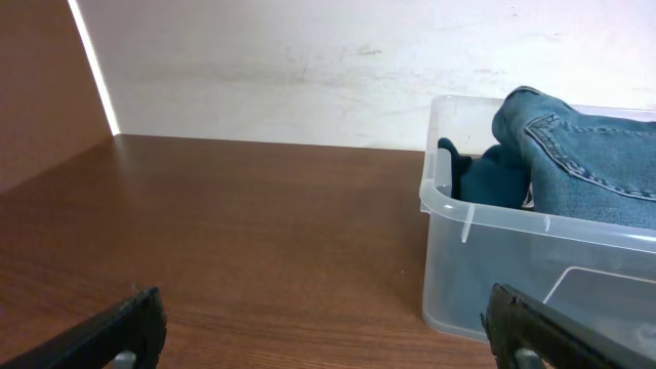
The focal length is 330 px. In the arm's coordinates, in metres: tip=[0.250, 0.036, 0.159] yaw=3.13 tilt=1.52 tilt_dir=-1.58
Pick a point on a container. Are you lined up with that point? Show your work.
Container: at (461, 219)
Spot straight below the gripper: below the image
Offset right in the image ≈ 0.082 m
Offset up in the image ≈ 0.102 m
Image right, in the arm's axes = (cos(yaw), sin(yaw)) = (cos(3.13), sin(3.13)) = (-1.000, 0.012)
Image up, in the arm's axes = (-sin(yaw), cos(yaw)) = (-0.012, -1.000)
Move = offset right · image right + offset up · image up = 0.082 · (-1.000, 0.012) + 0.102 · (-0.012, -1.000) = (-0.083, -0.101) m
Target = tip + move = (0.250, 0.036) + (-0.083, -0.101) = (0.167, -0.065) m
Distance to move = √((-0.083)² + (-0.101)²) = 0.131 m
Lined up (within 0.02 m)? 0.131 ≥ 0.02, so no
